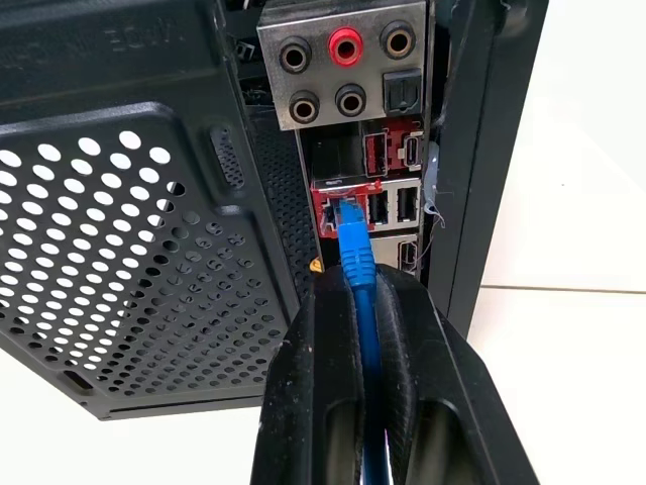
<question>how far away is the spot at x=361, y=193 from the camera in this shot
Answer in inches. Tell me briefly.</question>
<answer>About 4.8 inches.</answer>
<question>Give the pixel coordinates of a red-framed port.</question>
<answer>x=329, y=211</answer>
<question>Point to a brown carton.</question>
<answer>I don't see a brown carton.</answer>
